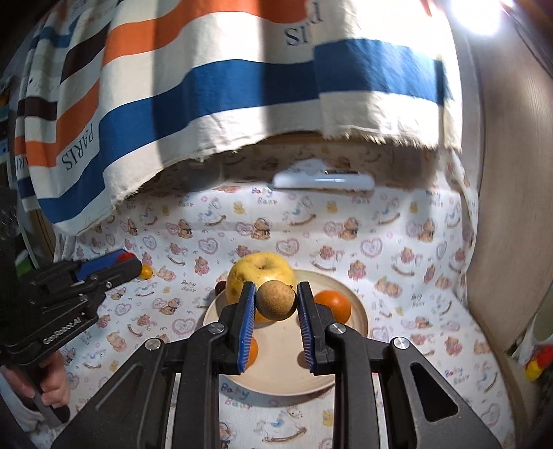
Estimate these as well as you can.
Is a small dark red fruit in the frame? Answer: yes
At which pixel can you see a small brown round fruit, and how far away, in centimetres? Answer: column 275, row 299, 11 centimeters
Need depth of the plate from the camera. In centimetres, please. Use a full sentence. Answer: In this image, the depth of the plate is roughly 23 centimeters.
